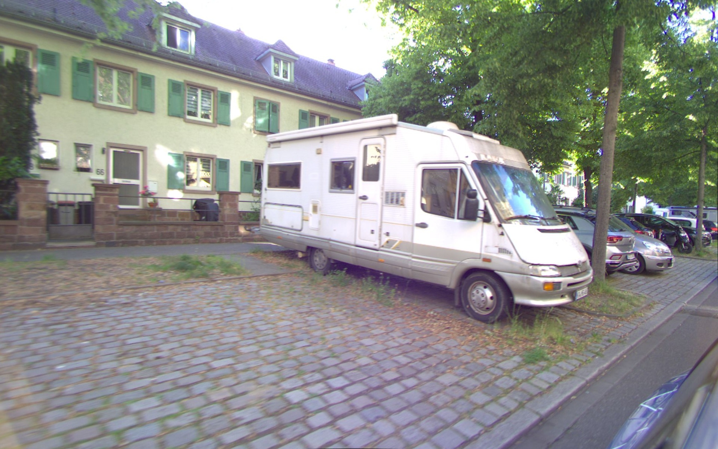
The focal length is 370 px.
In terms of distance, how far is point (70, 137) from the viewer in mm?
12412

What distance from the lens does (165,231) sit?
10.7m

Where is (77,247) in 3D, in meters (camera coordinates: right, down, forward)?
(-6.97, 0.65, 9.36)

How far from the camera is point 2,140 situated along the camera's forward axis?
8488 millimetres

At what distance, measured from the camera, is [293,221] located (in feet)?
26.5

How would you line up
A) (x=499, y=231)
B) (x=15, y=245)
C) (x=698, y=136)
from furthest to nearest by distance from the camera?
(x=698, y=136), (x=15, y=245), (x=499, y=231)

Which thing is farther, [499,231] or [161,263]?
[161,263]

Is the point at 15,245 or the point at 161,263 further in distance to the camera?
the point at 15,245

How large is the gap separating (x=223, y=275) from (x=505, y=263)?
15.9 feet

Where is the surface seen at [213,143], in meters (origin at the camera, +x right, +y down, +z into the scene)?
(-5.90, -3.07, 15.53)

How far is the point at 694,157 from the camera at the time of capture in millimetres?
17613

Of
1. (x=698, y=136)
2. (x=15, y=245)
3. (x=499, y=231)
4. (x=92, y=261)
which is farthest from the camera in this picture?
(x=698, y=136)

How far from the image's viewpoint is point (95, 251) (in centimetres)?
886

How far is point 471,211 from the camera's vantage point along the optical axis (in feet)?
15.6

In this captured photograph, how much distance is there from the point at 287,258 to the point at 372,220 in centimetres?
315

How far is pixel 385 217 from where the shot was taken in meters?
6.10

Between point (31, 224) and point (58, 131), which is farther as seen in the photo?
point (58, 131)

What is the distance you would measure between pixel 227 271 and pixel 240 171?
10.2 meters

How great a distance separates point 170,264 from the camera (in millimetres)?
7054

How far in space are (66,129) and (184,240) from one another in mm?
5881

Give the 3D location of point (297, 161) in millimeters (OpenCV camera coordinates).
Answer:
(-1192, -1199, 7866)

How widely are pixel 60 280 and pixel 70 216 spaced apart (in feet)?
26.5

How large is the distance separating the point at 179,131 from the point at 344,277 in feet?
36.4
